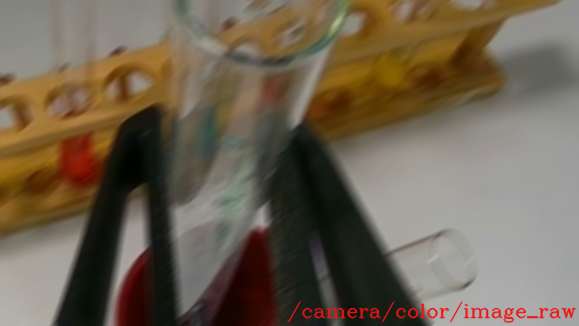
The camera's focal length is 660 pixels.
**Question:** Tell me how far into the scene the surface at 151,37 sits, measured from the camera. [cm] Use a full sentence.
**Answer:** The photo places the surface at 151,37 at a depth of 44.3 cm.

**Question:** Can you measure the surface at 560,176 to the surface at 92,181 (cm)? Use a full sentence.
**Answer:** The Euclidean distance from the surface at 560,176 to the surface at 92,181 measures 26.9 cm.

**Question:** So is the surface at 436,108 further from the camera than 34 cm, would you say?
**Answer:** Yes.

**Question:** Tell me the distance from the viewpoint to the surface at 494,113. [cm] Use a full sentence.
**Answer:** In this image, the depth of the surface at 494,113 is roughly 43.7 cm.

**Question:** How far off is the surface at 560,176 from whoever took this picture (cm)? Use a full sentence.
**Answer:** The distance between the lens and the surface at 560,176 is 41.9 cm.

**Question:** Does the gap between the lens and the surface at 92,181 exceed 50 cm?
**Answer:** No.

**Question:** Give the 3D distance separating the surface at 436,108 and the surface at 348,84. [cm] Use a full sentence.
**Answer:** Taking depth into account, the surface at 436,108 and the surface at 348,84 are 5.7 cm apart.

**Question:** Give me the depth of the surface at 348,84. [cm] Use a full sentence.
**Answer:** Seen from the camera, the surface at 348,84 lies at a depth of 41.9 cm.

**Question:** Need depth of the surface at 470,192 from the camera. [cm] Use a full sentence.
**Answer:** Along the camera's viewing axis, the surface at 470,192 is 40.7 cm out.

